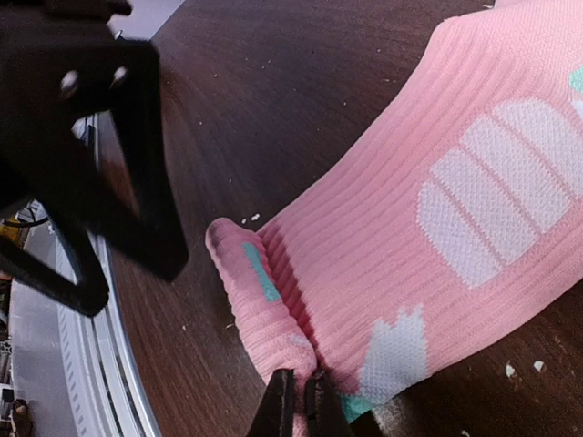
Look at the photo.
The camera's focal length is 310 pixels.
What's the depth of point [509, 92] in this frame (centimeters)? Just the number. 8.1
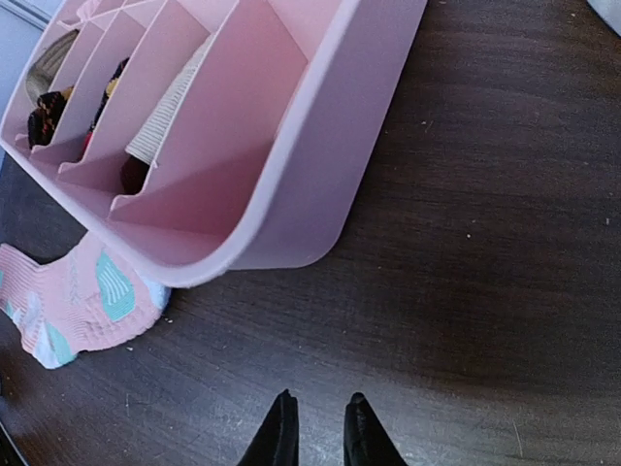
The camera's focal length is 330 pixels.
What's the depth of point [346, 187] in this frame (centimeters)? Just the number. 13.0
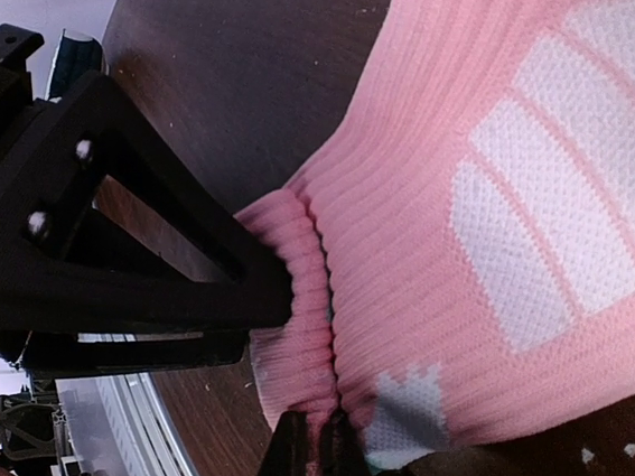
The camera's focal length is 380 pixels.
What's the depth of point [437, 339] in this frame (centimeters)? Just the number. 6.7
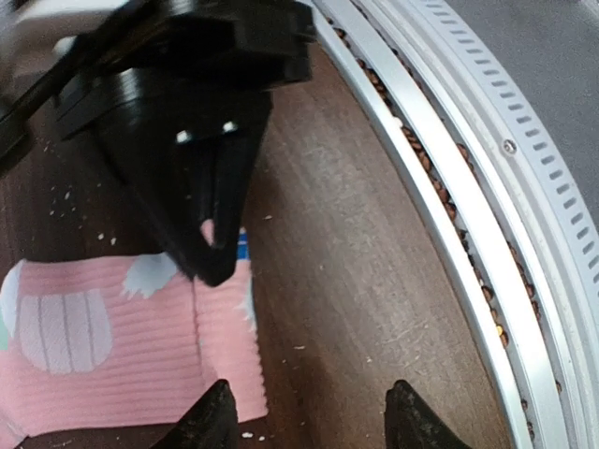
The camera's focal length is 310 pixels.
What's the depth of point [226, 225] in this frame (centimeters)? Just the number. 12.4
